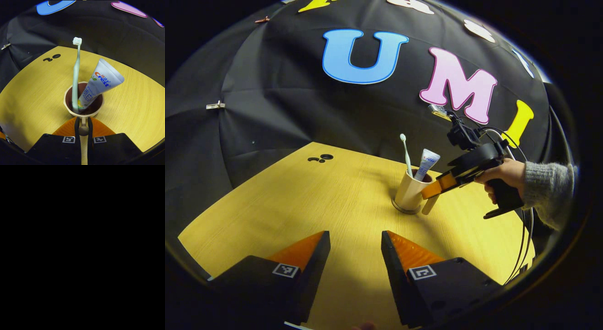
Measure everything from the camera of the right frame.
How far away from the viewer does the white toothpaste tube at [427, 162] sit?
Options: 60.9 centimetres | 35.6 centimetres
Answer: 35.6 centimetres
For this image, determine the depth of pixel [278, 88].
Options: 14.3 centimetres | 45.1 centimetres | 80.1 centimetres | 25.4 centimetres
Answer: 45.1 centimetres
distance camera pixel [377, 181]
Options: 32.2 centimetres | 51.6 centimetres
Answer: 51.6 centimetres
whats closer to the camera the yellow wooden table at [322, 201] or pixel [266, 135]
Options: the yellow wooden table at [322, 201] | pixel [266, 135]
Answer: the yellow wooden table at [322, 201]
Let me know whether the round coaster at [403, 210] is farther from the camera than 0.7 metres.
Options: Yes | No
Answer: No
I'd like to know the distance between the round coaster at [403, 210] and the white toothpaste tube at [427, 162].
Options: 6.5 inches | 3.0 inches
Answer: 6.5 inches
